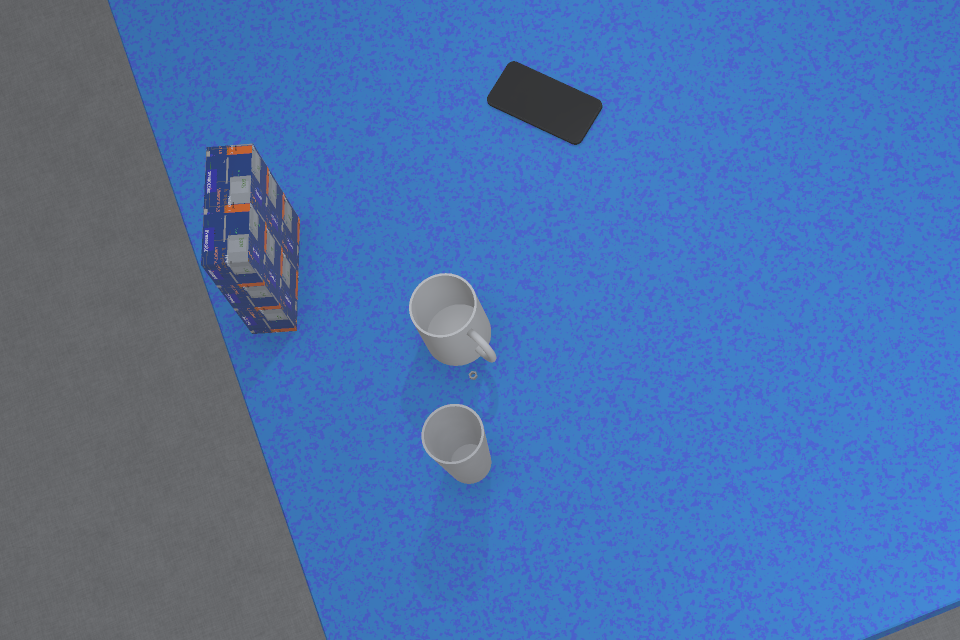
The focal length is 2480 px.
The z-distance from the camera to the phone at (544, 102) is 3.2 meters.
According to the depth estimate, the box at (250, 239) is 3.0 meters from the camera.
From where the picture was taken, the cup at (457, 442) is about 3.1 meters away.
